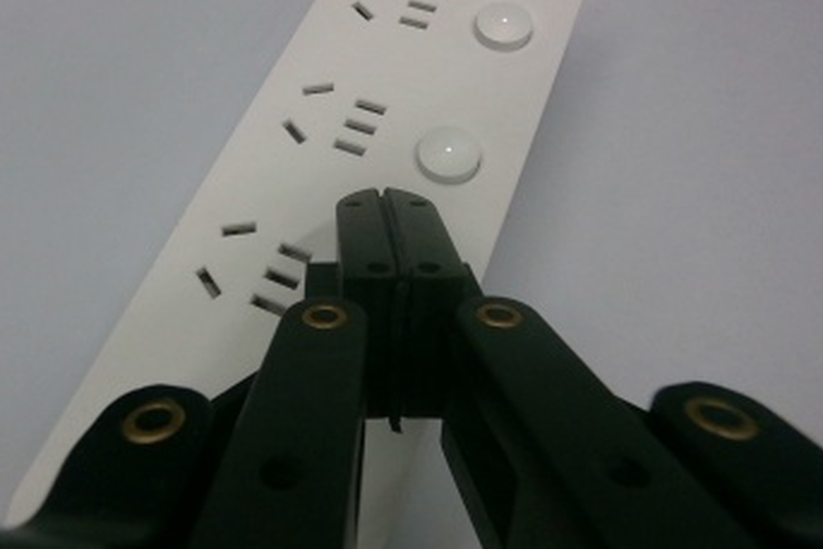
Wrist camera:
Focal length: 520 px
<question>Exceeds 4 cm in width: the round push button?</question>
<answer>nope</answer>
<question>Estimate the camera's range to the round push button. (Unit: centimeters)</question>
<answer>Close to 12.3 cm.</answer>
